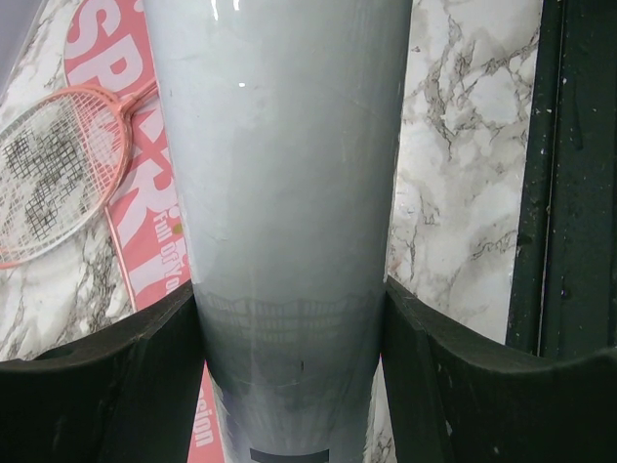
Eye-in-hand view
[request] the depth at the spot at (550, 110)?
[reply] It's roughly 32.4 cm from the lens.
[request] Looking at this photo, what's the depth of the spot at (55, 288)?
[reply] It's roughly 43.2 cm from the lens.
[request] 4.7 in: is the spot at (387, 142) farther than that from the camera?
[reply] no
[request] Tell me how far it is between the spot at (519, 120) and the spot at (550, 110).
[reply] 2.6 cm
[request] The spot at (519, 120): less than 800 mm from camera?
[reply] yes
